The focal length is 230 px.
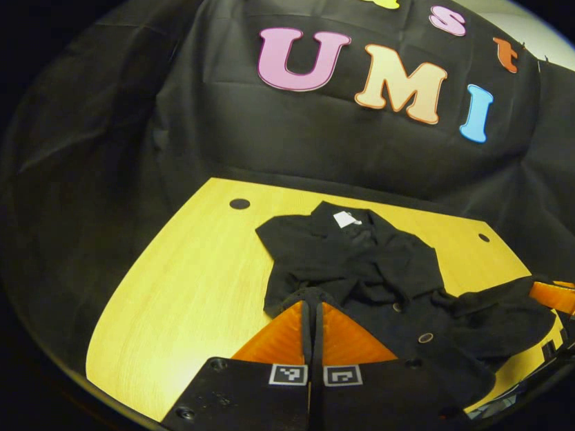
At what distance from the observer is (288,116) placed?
0.667 metres

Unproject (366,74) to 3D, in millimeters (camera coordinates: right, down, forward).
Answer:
(240, -527, 536)

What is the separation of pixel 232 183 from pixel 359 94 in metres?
0.525

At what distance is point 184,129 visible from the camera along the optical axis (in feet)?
2.390

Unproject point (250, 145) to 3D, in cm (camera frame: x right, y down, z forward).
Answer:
(-13.8, -28.5, 75.0)

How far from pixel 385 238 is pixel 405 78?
61.9 cm

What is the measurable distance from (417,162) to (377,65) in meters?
0.438

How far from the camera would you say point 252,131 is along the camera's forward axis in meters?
0.716

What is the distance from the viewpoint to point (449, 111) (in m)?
0.551

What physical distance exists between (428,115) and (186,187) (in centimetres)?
100.7

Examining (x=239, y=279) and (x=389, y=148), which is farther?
(x=389, y=148)

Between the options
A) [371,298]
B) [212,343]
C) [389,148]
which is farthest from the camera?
[389,148]

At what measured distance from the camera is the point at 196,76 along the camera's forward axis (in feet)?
1.991

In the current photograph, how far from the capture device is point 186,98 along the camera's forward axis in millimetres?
656

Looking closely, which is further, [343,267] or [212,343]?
[343,267]

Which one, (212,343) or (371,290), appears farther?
(371,290)

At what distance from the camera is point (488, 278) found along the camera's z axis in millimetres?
353

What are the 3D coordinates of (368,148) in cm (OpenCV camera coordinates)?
(28.4, -27.1, 70.2)

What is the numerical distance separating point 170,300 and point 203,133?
0.700 meters

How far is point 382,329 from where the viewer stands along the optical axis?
0.247 m

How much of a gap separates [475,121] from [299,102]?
694 mm

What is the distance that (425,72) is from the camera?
1.598 feet

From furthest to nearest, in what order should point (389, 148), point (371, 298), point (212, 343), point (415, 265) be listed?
point (389, 148) > point (415, 265) > point (371, 298) > point (212, 343)
